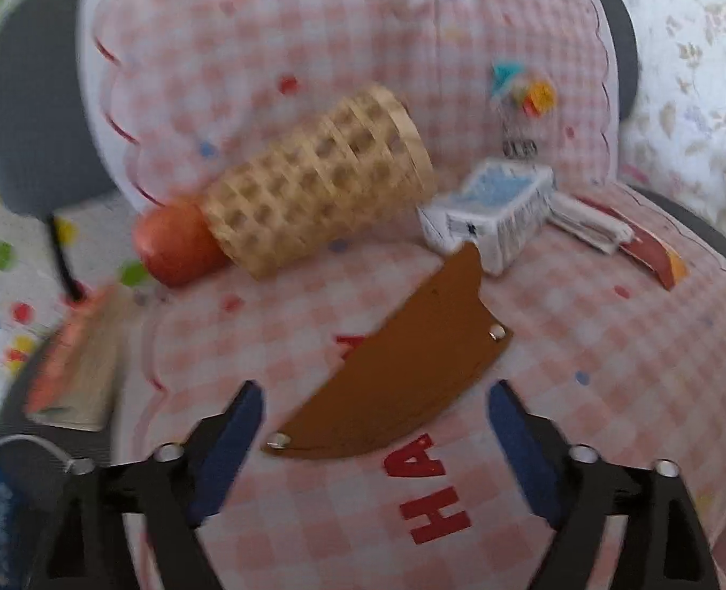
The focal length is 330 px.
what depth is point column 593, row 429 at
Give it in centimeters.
11.1
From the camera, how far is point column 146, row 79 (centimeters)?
16.1
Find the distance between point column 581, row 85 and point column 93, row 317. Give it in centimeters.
52.4
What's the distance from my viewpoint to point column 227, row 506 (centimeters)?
11.0
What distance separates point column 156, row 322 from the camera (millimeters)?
195
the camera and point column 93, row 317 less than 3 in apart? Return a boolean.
False
